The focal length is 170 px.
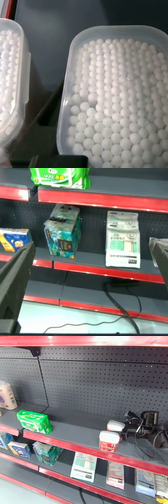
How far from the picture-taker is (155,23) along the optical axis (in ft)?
0.810

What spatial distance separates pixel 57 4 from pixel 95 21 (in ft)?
0.229

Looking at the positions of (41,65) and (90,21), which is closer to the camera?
(41,65)

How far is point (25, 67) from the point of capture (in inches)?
4.24

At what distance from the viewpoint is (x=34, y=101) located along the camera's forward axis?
0.178m

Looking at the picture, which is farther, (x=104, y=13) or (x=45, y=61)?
(x=104, y=13)

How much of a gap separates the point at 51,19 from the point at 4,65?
0.167m

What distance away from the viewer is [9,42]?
117 millimetres

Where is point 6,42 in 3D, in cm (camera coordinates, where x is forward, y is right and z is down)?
(11.6, -4.8, -2.6)

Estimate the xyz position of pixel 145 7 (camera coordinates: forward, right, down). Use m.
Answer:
(0.270, 0.101, -0.125)

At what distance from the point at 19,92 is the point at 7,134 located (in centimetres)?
2.1

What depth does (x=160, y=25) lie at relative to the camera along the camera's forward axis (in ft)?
0.800

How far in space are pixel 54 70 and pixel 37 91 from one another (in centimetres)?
3.1

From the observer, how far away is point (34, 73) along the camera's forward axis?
0.196m

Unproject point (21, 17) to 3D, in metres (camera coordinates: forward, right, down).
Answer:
(0.252, -0.086, -0.093)

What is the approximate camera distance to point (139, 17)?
0.255 metres

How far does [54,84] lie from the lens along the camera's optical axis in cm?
18.8

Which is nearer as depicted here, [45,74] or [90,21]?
[45,74]

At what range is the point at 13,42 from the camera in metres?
0.116

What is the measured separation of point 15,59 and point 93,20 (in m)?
0.172

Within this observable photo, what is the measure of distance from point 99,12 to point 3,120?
0.225 meters
